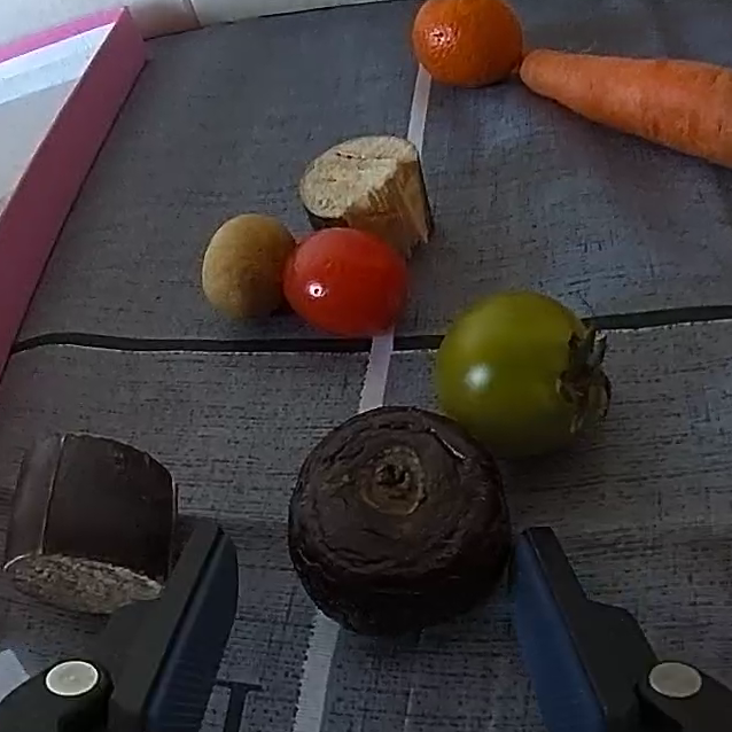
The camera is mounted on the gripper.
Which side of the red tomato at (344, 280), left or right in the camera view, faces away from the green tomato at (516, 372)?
Left
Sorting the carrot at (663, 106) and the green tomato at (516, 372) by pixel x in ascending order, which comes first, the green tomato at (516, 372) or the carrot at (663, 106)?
The green tomato
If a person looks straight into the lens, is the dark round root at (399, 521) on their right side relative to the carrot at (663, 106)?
Yes
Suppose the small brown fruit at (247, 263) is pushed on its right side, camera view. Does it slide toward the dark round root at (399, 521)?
No
